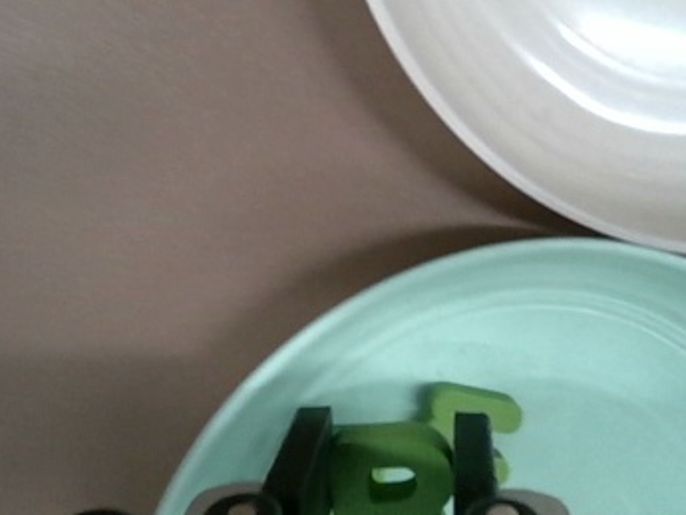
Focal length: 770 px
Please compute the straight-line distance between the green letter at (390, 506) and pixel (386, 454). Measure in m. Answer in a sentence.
From the green letter at (390, 506) to pixel (386, 454) it is 0.010 m.
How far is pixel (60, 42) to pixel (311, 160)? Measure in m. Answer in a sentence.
The actual distance between pixel (60, 42) and pixel (311, 160) is close to 0.065 m.
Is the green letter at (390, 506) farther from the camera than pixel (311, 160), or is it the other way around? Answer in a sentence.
Of the green letter at (390, 506) and pixel (311, 160), the one with the larger depth is pixel (311, 160).
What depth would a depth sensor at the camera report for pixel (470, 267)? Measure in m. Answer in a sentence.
In this image, the depth of pixel (470, 267) is roughly 0.177 m.
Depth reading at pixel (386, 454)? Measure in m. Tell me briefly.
The scene depth at pixel (386, 454) is 0.149 m.
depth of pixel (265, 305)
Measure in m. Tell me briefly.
Measured from the camera, pixel (265, 305) is 0.202 m away.
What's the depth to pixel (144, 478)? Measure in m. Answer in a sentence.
The estimated depth of pixel (144, 478) from the camera is 0.207 m.
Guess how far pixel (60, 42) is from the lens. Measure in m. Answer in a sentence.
In this image, the depth of pixel (60, 42) is roughly 0.188 m.
